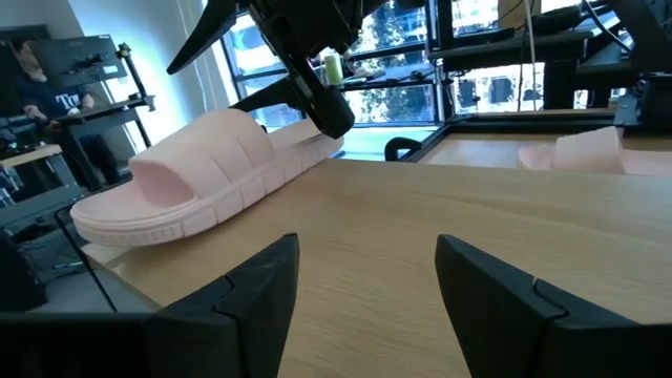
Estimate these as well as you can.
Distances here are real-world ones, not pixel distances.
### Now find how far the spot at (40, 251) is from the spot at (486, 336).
3.50 meters

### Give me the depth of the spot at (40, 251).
2.62 meters

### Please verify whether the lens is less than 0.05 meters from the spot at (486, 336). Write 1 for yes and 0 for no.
0

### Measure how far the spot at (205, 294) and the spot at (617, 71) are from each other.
1.02 meters

